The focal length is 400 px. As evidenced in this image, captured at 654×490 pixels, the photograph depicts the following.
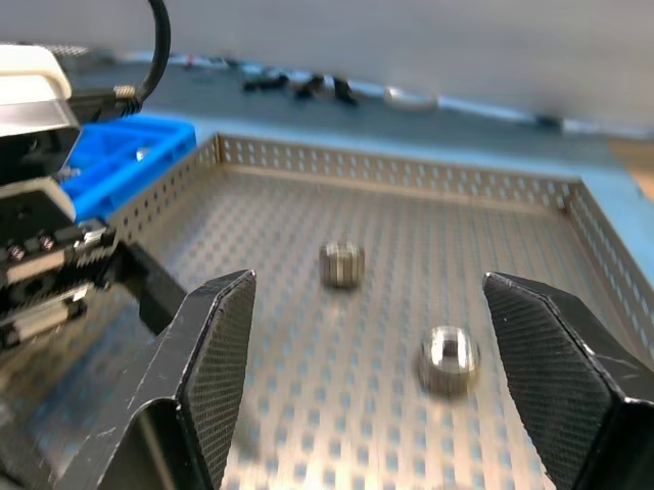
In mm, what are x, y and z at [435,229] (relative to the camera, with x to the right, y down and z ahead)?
(107, -19, 375)

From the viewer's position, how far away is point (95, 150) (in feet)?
1.378

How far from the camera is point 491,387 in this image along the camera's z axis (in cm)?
23.8

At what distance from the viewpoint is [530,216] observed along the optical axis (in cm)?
40.2

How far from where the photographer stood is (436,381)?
23.0 cm

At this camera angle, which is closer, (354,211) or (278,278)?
(278,278)

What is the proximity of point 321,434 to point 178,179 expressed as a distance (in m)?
0.280

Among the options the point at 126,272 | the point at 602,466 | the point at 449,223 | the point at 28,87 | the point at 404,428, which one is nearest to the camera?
the point at 602,466

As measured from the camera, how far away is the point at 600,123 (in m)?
0.607

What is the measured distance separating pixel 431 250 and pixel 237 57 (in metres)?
0.643

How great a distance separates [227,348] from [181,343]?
0.039ft

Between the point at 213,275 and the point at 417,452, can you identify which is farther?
the point at 213,275

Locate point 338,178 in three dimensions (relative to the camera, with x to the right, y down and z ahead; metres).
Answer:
(0.020, -0.079, 0.441)

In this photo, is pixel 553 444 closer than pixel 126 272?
Yes

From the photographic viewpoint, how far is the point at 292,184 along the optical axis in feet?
1.425

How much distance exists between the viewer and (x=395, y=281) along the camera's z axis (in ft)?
1.021

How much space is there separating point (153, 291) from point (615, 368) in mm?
157

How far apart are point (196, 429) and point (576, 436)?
6.2 cm

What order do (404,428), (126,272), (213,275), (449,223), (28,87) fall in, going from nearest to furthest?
(28,87) < (126,272) < (404,428) < (213,275) < (449,223)

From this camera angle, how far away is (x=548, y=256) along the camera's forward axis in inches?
13.66

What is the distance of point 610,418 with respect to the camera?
59mm

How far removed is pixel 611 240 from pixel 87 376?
39.8cm

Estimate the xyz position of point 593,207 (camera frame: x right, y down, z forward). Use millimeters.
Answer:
(252, -39, 366)
